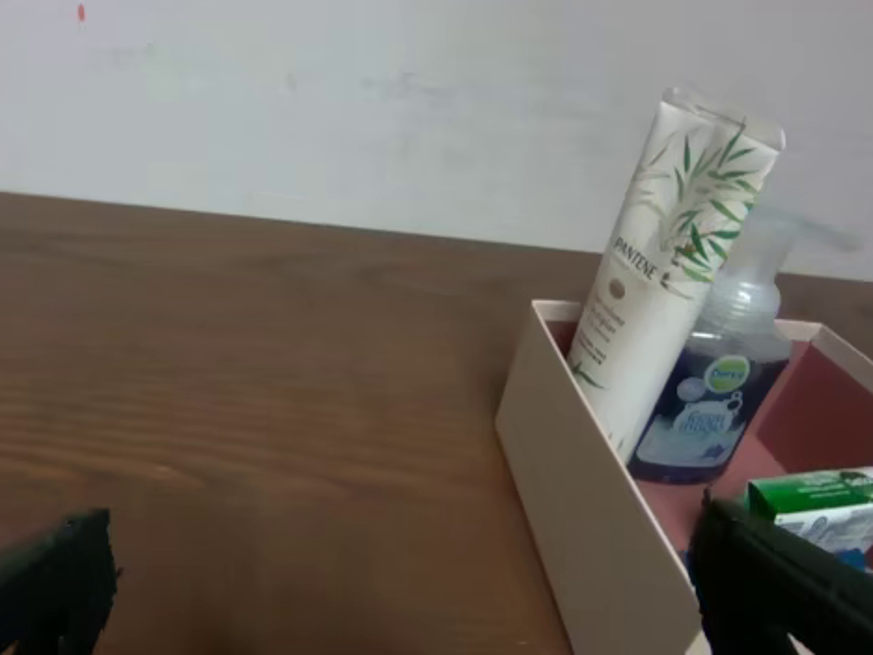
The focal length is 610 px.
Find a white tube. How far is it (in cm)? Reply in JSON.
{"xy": [711, 150], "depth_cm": 24.5}
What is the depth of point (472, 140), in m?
0.58
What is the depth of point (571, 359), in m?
0.31
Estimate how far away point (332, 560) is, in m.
0.28
